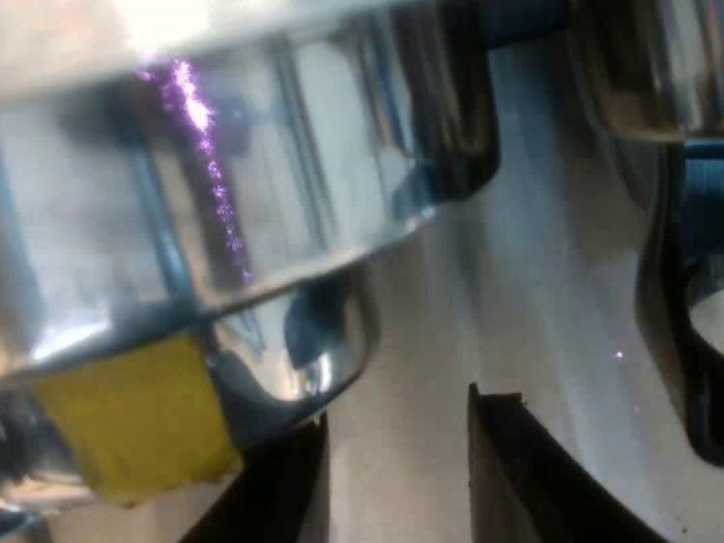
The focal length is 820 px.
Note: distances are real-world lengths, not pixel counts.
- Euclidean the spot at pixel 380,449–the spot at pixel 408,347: 0.02 m
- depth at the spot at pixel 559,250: 0.16 m
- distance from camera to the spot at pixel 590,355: 0.16 m
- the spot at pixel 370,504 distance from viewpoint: 0.17 m
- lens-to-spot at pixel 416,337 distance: 0.16 m
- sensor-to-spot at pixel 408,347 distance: 0.16 m
